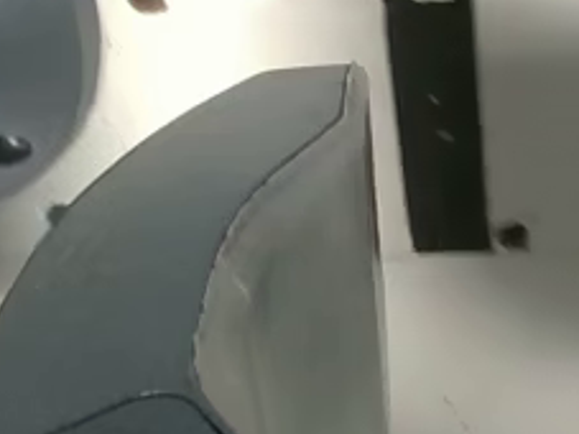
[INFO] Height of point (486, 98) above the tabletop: 0.0 inches.
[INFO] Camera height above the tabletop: 7.8 inches.
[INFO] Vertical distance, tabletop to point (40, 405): 5.8 inches.
